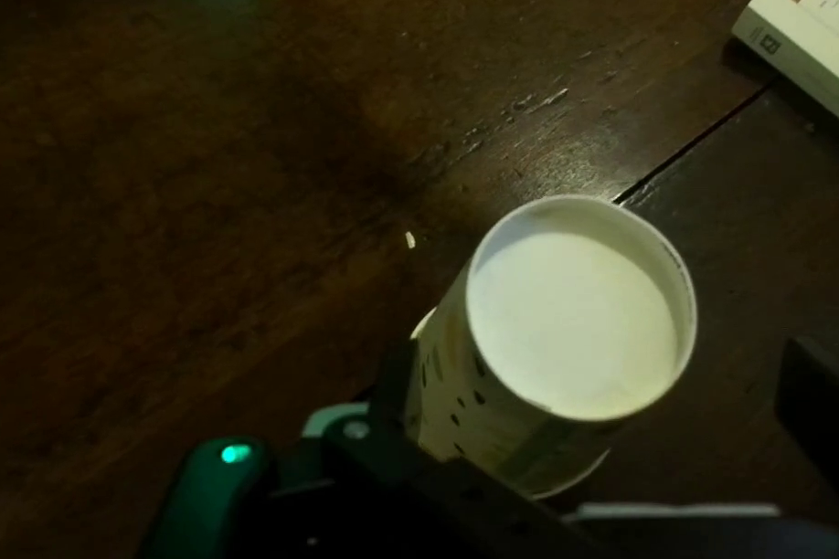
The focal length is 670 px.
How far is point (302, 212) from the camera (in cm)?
29.9
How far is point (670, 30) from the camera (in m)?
0.361
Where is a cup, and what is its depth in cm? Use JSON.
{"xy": [557, 332], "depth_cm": 16.4}
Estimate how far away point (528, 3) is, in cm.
36.4
